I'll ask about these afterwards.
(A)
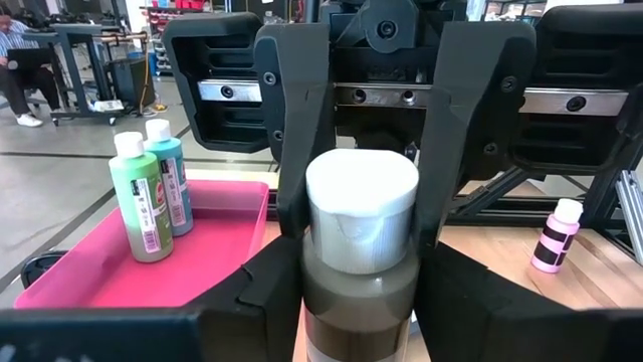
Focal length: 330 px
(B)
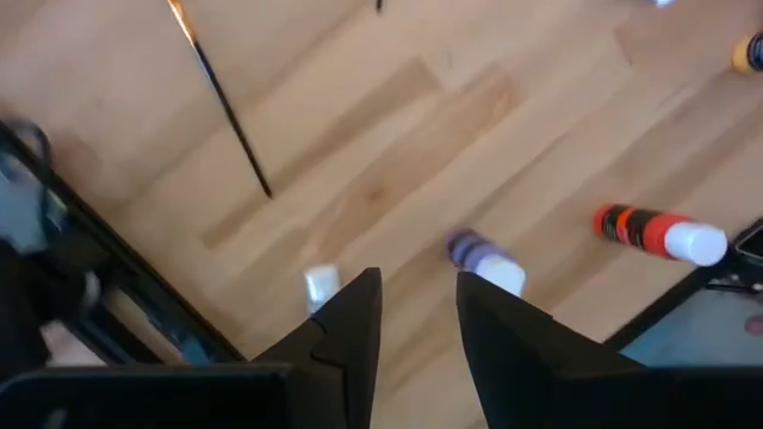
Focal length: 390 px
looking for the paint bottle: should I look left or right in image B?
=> right
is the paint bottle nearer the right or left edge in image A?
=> left
